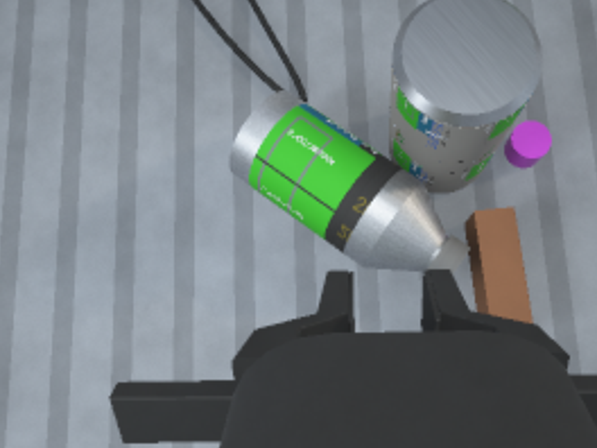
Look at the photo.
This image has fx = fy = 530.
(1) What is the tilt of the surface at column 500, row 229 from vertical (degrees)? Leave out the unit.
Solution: 90
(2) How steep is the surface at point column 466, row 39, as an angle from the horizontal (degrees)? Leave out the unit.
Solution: 0
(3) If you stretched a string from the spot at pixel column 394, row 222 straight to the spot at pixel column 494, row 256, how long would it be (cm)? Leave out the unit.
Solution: 6.3
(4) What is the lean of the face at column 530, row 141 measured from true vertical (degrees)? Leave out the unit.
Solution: 89
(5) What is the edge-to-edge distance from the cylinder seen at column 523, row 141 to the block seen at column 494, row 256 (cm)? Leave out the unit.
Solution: 3.7
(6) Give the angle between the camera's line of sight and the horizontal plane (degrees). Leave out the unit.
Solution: 76
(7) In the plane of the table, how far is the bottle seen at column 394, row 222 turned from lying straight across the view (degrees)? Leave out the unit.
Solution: 37
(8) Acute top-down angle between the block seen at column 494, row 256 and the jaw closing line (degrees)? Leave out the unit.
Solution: 85
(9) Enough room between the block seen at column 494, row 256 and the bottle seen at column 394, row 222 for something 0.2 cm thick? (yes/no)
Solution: Yes.
